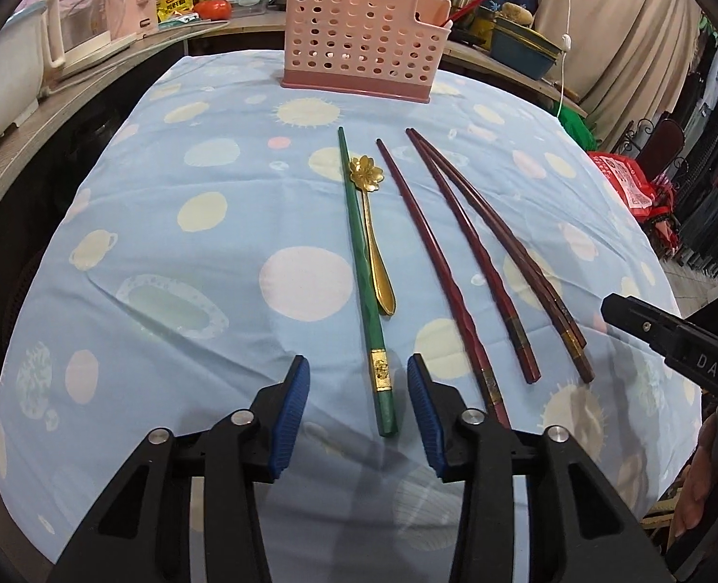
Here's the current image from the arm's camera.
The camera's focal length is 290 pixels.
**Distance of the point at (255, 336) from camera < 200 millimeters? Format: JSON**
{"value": true}

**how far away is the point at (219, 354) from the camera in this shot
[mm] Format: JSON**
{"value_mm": 124}

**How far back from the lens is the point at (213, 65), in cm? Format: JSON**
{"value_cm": 31.9}

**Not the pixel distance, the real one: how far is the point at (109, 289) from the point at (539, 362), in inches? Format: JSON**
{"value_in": 10.1}

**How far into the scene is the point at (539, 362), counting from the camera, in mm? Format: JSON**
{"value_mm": 146}

